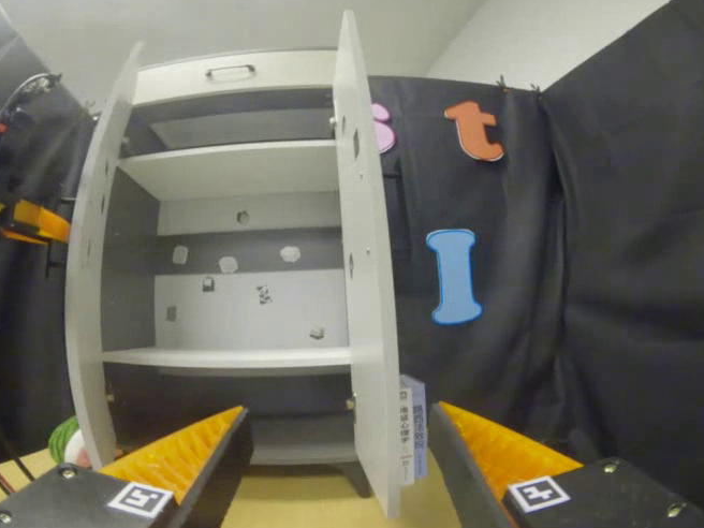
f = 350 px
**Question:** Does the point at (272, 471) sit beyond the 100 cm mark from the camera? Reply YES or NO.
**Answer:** NO

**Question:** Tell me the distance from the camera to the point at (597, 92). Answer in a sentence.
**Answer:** In this image, the depth of the point at (597, 92) is roughly 66.3 cm.

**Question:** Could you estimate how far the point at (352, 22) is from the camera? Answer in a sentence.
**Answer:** The z-distance from the camera to the point at (352, 22) is 37.7 cm.

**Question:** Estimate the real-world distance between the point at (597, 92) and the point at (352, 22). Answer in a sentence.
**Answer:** The straight-line distance between the point at (597, 92) and the point at (352, 22) is 76.3 cm.

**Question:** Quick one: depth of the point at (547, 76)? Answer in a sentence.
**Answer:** Looking through the camera, the point at (547, 76) is about 94.6 cm away.

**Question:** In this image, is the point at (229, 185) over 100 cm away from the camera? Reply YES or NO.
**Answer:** NO

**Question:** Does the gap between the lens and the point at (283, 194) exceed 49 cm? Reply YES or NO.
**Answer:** YES

